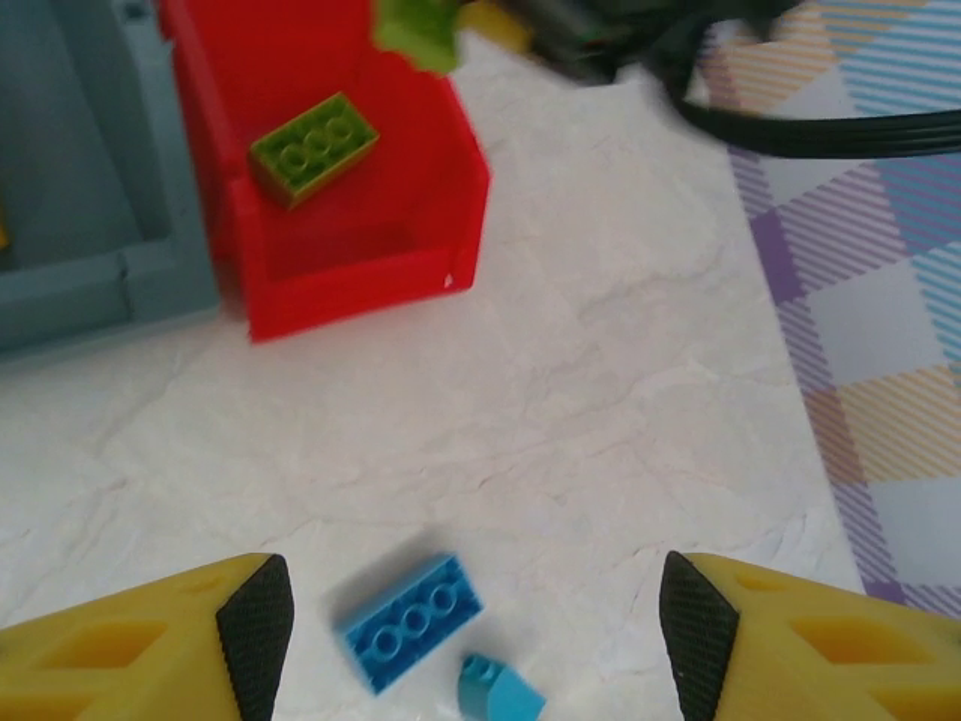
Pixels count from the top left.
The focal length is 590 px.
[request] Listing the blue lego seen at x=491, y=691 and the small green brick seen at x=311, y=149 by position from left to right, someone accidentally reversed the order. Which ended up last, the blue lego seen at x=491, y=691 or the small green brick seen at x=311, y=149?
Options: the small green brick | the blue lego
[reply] the small green brick
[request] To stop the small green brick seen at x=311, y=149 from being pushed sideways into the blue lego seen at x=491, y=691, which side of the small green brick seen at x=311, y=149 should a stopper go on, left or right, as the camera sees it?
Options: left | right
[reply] right
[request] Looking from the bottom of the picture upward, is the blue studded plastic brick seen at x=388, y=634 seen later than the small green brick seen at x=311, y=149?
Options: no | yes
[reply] no
